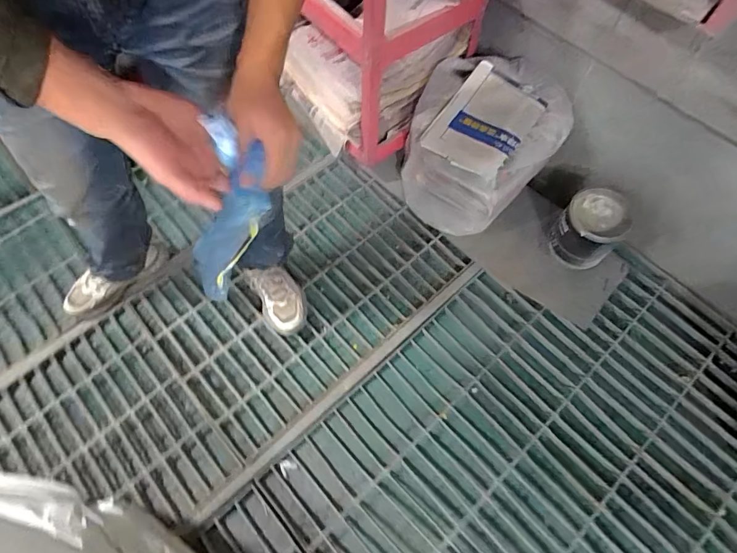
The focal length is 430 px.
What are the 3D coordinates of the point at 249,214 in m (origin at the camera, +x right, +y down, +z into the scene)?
(-0.132, -0.068, 0.473)

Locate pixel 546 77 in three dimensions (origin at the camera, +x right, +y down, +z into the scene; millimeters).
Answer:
(412, -461, 992)

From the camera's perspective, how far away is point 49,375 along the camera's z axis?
3.307ft

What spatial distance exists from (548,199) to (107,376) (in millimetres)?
1239

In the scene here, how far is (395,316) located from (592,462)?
56.6 centimetres

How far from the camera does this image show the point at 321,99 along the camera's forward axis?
3.544 feet

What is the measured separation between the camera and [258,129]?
43.6cm

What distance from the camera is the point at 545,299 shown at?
1.133 m

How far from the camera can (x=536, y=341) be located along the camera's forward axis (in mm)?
1095

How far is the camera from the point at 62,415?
97.1cm

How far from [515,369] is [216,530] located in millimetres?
771

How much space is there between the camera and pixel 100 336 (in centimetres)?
105.4

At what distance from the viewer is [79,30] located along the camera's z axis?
1.516 ft

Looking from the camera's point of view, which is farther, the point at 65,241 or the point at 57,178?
the point at 65,241

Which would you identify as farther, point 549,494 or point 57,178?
point 549,494

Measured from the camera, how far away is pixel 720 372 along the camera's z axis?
1.053 m

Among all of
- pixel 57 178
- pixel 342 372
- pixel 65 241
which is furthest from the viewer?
pixel 65 241

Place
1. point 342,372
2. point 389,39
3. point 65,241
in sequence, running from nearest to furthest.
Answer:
point 389,39 < point 342,372 < point 65,241

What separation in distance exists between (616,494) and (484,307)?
1.656 ft

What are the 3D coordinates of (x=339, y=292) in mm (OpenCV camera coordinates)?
(-78, 44, 1147)

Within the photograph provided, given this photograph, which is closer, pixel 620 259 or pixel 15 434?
pixel 15 434

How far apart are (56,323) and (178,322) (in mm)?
298

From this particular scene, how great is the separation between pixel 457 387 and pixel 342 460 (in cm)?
32.4
